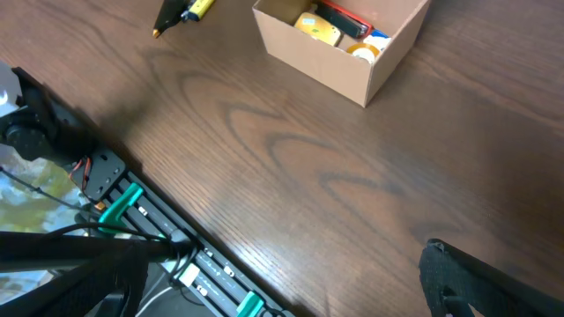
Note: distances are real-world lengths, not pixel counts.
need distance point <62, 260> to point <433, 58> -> 506 mm.
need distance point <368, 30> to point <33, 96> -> 468 mm.
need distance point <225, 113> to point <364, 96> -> 216 mm.
